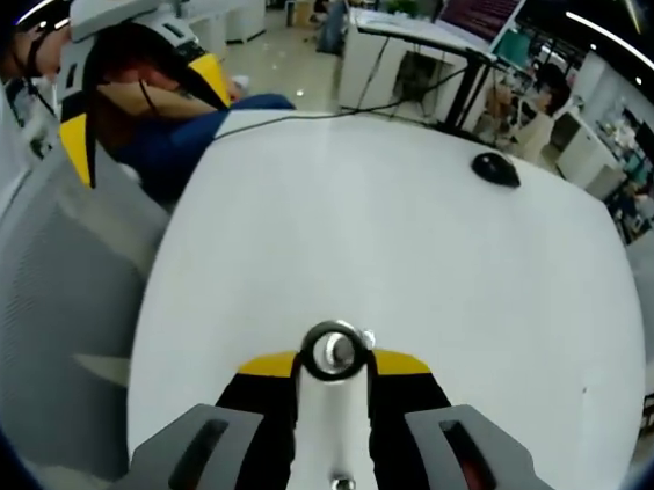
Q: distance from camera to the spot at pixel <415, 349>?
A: 7.8 in
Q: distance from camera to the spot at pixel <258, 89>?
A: 75.0 in
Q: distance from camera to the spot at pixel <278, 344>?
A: 7.6 in
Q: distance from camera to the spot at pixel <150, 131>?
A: 18.4 in
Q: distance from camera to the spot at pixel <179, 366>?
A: 6.8 in
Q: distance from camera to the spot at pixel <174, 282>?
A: 8.4 in
